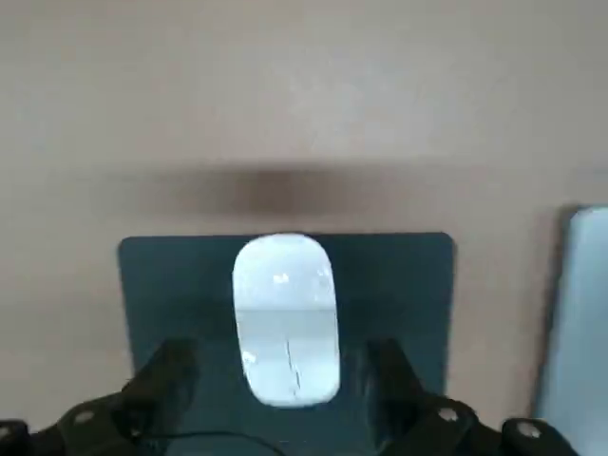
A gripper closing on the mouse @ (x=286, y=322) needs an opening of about 57 millimetres.
